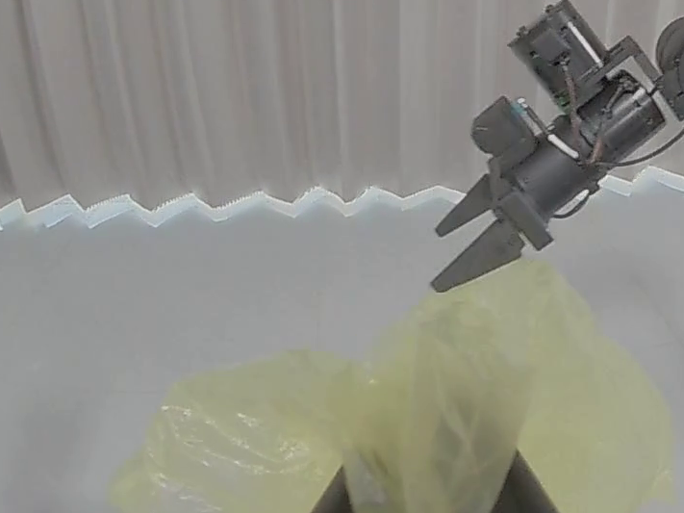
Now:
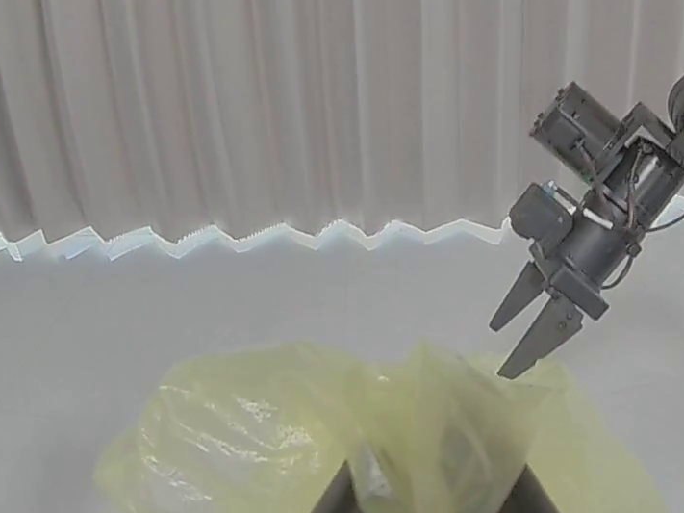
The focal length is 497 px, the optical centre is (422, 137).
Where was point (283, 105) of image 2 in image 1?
[260, 72]
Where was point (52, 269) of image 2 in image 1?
[32, 238]
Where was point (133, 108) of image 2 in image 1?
[110, 75]
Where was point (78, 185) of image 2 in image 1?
[56, 153]
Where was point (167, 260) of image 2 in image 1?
[146, 228]
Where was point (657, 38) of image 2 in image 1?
[637, 10]
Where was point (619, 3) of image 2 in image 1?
out of view
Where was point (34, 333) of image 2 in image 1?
[13, 302]
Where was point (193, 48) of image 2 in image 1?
[170, 14]
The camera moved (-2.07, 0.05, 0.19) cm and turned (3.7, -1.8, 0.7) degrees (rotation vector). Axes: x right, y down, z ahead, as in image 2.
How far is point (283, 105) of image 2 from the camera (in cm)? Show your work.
In image 1: (260, 72)
Lens distortion: small
Corrected for the turn = (260, 72) rotated by (-3.7, 1.8, -0.7) degrees = (277, 107)
Disparity in x = 277 - 283 = -6 px, too small to triangulate
Depth ≈ 138.8 cm
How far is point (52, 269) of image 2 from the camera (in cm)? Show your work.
In image 1: (32, 238)
Lens distortion: too large to triangulate
Depth ≈ 133.5 cm
